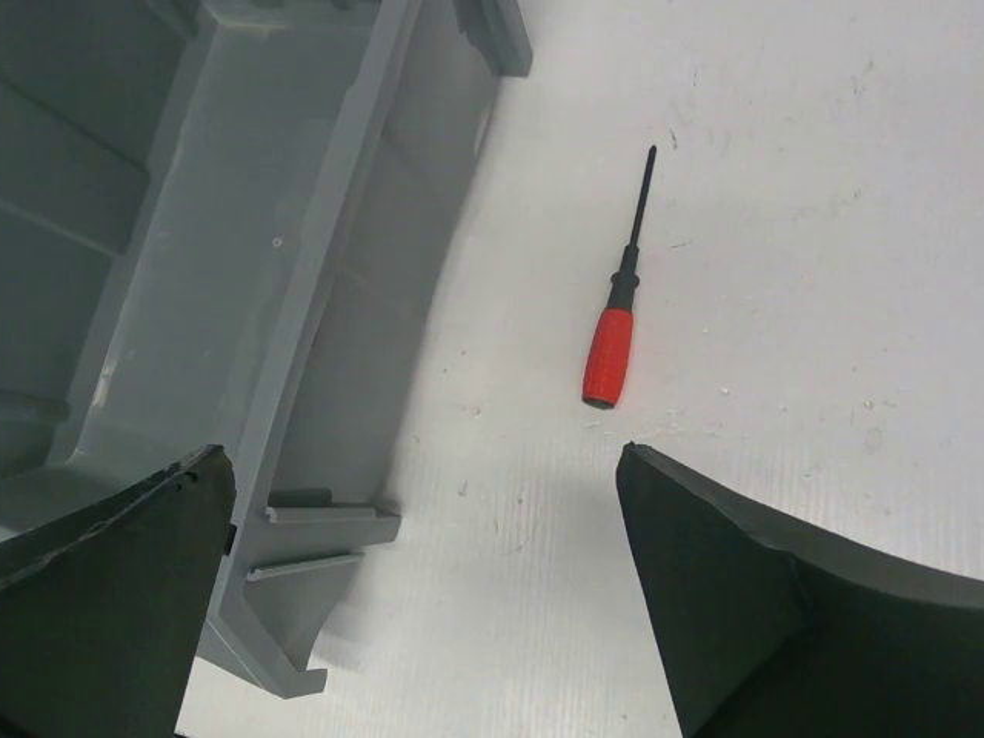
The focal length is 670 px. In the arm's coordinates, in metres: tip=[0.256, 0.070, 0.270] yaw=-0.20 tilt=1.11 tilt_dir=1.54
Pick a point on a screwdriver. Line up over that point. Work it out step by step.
Screwdriver: at (611, 345)
Spot straight below the gripper: (571, 490)
Gap right in the picture ≈ 0.027 m
Gap up in the picture ≈ 0.081 m
Picture right, in the arm's axes = (cos(yaw), sin(yaw)) = (cos(-0.20), sin(-0.20)) = (0.980, -0.199)
Picture up, in the arm's axes = (-sin(yaw), cos(yaw)) = (0.199, 0.980)
Move = gap right × picture right + gap up × picture up = 0.027 × (0.980, -0.199) + 0.081 × (0.199, 0.980) = (0.043, 0.074) m
Goal = tip + move = (0.256, 0.070) + (0.043, 0.074) = (0.299, 0.144) m
Distance to move = √(0.043² + 0.074²) = 0.086 m
Lined up already (within 0.02 m)? 0.086 ≥ 0.02, so no
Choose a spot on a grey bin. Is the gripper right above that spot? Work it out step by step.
Grey bin: at (148, 288)
Spot straight below the gripper: (571, 490)
Gap right in the picture ≈ -0.318 m
Gap up in the picture ≈ 0.157 m
Picture right, in the arm's axes = (cos(yaw), sin(yaw)) = (cos(-0.20), sin(-0.20)) = (0.980, -0.199)
Picture up, in the arm's axes = (-sin(yaw), cos(yaw)) = (0.199, 0.980)
Move = gap right × picture right + gap up × picture up = -0.318 × (0.980, -0.199) + 0.157 × (0.199, 0.980) = (-0.280, 0.217) m
Goal = tip + move = (0.256, 0.070) + (-0.280, 0.217) = (-0.024, 0.287) m
Distance to move = √((-0.280)² + 0.217²) = 0.354 m
Lined up (within 0.02 m)? 0.354 ≥ 0.02, so no
